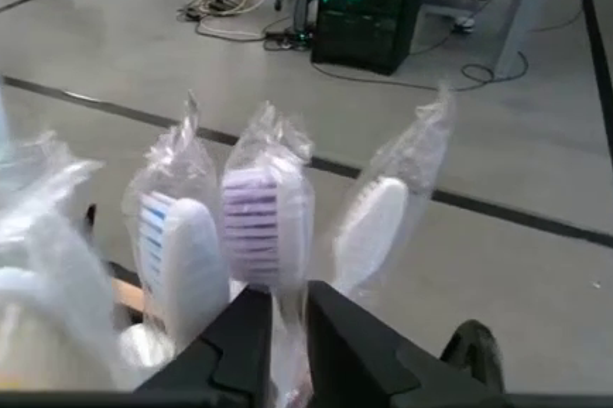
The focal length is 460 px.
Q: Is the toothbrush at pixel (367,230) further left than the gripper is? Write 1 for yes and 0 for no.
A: 0
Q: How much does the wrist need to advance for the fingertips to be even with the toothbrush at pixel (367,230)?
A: 24 millimeters.
